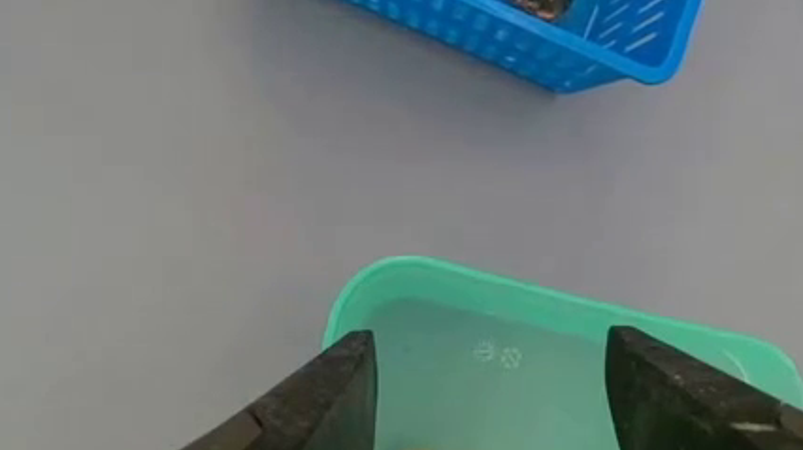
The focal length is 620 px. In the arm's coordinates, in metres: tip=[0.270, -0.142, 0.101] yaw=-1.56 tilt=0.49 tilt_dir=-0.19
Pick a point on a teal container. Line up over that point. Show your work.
Teal container: at (491, 341)
Spot straight below the gripper: (430, 355)
Offset right in the picture ≈ 0.021 m
Offset up in the picture ≈ 0.005 m
Picture right, in the arm's axes = (cos(yaw), sin(yaw)) = (cos(-1.56), sin(-1.56)) = (0.011, -1.000)
Picture up, in the arm's axes = (-sin(yaw), cos(yaw)) = (1.000, 0.011)
Move = offset right × picture right + offset up × picture up = 0.021 × (0.011, -1.000) + 0.005 × (1.000, 0.011) = (0.005, -0.021) m
Goal = tip + move = (0.270, -0.142) + (0.005, -0.021) = (0.275, -0.163) m
Length of the move = √(0.005² + (-0.021)²) = 0.022 m
Already lined up (within 0.02 m)? 0.022 ≥ 0.02, so no
